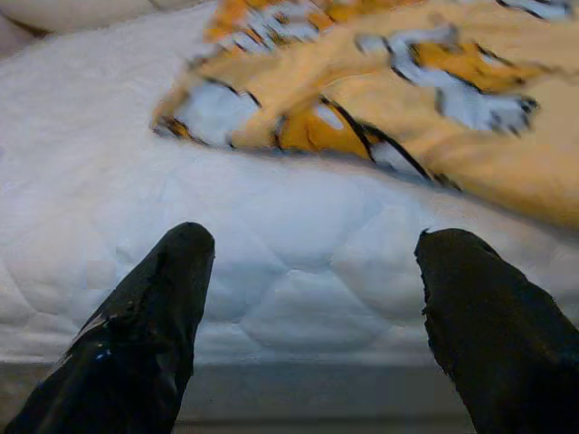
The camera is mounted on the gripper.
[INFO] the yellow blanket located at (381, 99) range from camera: 14 inches.
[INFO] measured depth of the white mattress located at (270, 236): 14 inches.
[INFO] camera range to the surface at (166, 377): 3 inches.
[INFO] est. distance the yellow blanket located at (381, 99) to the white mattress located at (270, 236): 7 inches.
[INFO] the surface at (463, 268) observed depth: 3 inches.
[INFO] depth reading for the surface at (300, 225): 14 inches.
